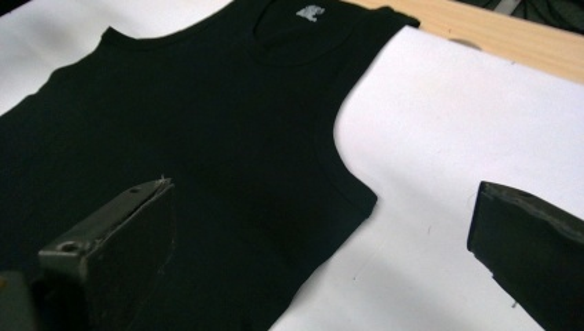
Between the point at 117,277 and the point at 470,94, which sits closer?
the point at 117,277

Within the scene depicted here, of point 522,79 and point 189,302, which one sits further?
point 522,79

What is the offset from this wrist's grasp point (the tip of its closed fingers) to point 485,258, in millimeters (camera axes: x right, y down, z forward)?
(48, 21, -26)

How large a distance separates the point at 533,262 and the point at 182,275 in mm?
192

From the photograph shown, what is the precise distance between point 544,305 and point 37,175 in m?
0.346

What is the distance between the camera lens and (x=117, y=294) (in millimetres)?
62

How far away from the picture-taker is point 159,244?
7.8cm

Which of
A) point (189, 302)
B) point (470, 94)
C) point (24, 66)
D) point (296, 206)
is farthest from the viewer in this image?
point (24, 66)

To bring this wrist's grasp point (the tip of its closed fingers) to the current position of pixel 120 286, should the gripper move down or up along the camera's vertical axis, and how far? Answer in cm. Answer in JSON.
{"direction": "down", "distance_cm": 1.9}

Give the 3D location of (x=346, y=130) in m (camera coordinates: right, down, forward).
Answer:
(0.046, -0.030, 0.253)

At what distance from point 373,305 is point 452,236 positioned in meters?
0.070

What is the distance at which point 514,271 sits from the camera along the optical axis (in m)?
0.077

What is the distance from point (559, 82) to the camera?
25.1 centimetres

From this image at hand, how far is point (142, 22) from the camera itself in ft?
1.256

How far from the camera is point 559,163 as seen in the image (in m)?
0.213

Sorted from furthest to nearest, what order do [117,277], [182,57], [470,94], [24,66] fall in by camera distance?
[24,66], [182,57], [470,94], [117,277]

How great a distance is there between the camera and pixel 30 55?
377mm

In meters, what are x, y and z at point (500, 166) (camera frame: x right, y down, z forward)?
(0.154, 0.001, 0.219)

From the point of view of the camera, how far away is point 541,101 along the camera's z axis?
243 mm

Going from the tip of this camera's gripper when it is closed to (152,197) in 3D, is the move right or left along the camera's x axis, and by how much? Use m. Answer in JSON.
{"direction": "left", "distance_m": 0.045}

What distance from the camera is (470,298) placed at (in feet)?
0.580

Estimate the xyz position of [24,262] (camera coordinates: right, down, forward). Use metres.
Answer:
(-0.202, 0.073, 0.225)

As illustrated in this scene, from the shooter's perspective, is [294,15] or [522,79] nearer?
[522,79]

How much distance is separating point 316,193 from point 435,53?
188mm

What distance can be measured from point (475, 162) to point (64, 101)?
397mm

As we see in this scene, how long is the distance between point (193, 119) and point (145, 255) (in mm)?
223

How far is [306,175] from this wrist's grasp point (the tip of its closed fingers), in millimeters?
120
